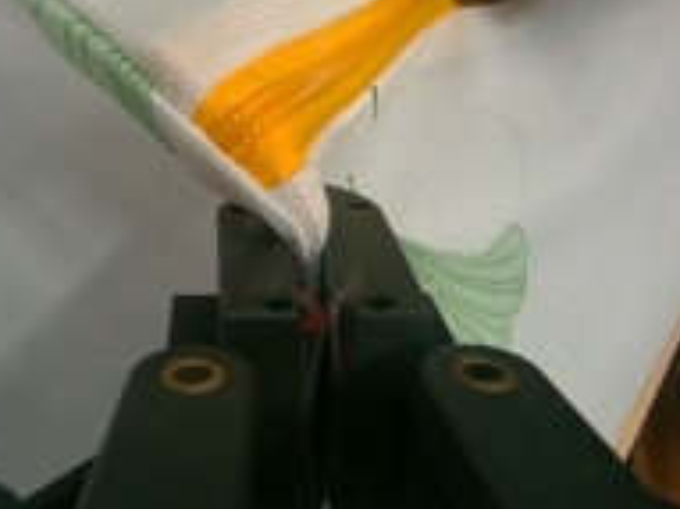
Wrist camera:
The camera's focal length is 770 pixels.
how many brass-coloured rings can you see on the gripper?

two

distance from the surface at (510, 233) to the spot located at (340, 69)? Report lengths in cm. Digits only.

4.9

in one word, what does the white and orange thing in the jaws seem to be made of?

fabric

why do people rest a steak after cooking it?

resting lets the juices settle so less runs out when you cut it.

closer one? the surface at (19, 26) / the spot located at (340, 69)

surface at (19, 26)

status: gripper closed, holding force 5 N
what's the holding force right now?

5 N

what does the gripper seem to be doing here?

pinching and lifting some cloth

